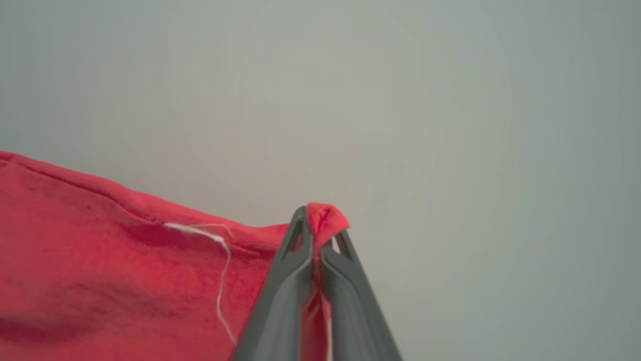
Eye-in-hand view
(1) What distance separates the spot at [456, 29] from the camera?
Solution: The camera is 30.8 centimeters from the spot at [456, 29].
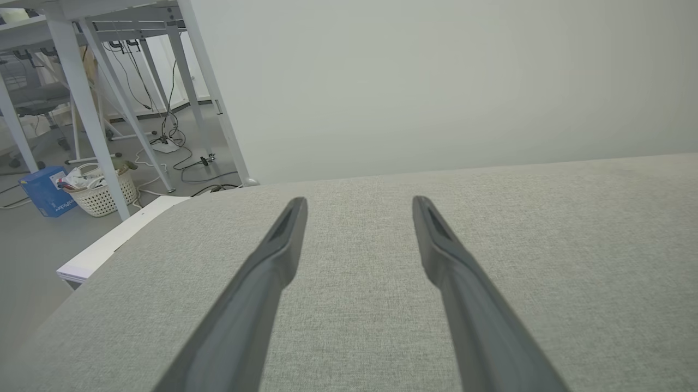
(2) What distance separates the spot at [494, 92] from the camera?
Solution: The camera is 53.5 centimeters from the spot at [494, 92].
